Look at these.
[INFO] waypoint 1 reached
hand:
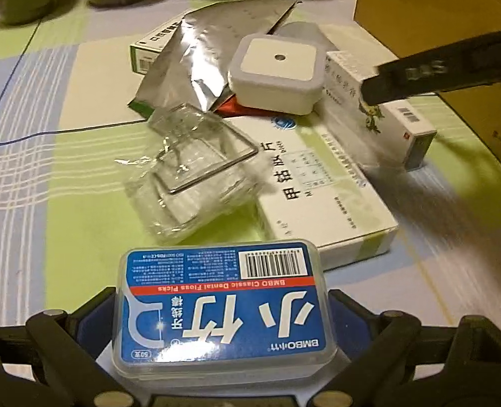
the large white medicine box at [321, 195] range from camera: 20.9 cm
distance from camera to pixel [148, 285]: 13.4 cm
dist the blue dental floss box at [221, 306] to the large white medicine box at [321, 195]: 10.1 cm
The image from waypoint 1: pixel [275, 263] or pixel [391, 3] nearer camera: Pixel [275, 263]
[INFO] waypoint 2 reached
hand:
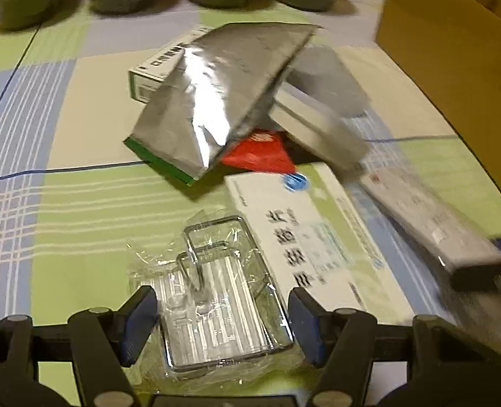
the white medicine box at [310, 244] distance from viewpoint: 20.1 cm
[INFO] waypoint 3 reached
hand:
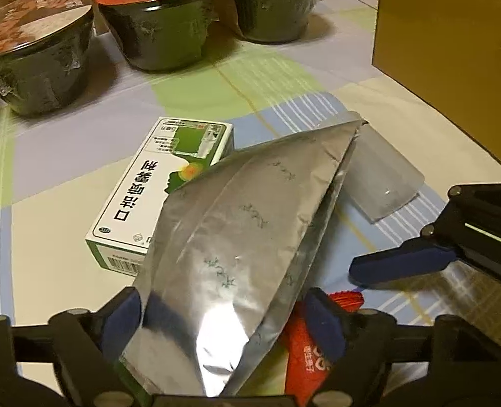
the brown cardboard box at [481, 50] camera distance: 23.6 cm
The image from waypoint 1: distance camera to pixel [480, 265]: 21.5 cm
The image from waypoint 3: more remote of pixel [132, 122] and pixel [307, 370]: Pixel [132, 122]
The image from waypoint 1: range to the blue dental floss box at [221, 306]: 13.1 cm
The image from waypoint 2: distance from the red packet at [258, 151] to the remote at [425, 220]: 11.9 cm
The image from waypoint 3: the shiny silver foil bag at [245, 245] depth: 14.4 cm
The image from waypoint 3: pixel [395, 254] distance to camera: 17.3 cm
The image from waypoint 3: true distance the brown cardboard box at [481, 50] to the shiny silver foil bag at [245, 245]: 24.8 cm
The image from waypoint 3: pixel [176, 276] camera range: 14.1 cm
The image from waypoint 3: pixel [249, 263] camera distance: 14.0 cm
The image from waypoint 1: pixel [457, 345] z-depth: 7.7 cm
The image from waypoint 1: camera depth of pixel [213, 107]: 26.3 cm
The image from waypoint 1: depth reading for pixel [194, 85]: 26.6 cm
